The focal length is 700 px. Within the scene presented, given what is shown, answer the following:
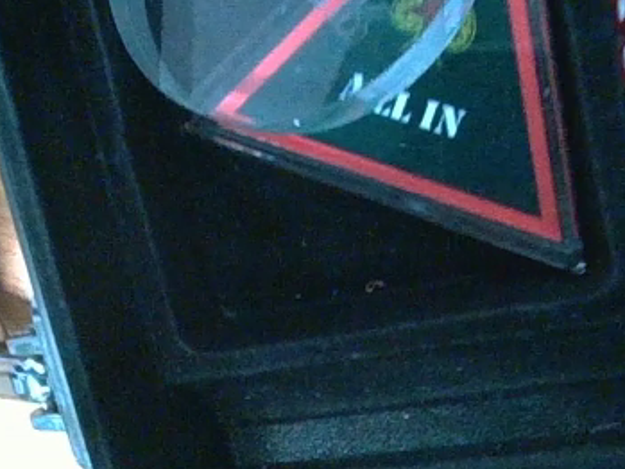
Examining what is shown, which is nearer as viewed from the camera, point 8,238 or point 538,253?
point 538,253

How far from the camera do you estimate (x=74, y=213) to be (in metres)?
0.106

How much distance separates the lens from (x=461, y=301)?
11.0 cm

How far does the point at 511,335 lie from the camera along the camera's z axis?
10.4 cm

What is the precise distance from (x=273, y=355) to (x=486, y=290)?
0.036 meters

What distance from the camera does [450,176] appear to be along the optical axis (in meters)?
0.116

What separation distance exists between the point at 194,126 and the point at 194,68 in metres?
0.012

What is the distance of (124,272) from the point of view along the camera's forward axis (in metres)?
0.114

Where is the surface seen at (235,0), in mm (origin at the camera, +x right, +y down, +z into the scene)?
(-12, -36, 111)

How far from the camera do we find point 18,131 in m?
0.100

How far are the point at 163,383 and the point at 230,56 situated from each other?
55 mm

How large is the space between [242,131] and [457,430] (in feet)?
0.215

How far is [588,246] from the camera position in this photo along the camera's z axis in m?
0.108

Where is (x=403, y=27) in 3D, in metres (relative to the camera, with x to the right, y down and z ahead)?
(0.013, -0.029, 0.102)

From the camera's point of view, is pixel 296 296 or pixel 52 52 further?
pixel 296 296

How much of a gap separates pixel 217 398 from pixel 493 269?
0.182ft

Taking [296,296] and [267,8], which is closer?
[267,8]

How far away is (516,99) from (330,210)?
0.036m

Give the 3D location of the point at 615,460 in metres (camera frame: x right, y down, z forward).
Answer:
(0.052, 0.039, 0.119)

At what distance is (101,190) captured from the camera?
11.3 centimetres

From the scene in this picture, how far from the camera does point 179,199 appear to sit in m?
0.124
